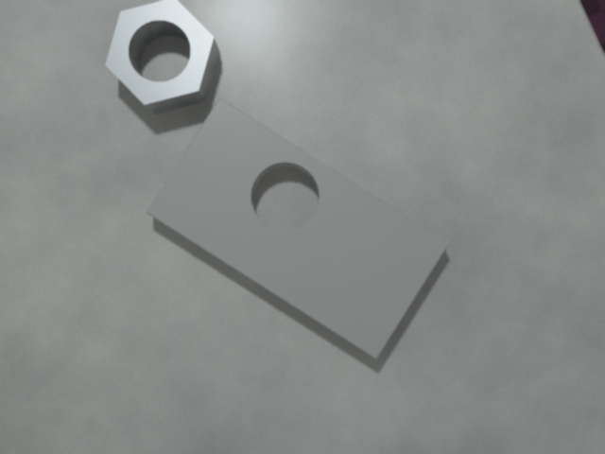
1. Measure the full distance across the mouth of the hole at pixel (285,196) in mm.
about 28 mm
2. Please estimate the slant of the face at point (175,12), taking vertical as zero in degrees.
about 90°
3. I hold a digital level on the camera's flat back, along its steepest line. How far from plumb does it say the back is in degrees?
about 88°
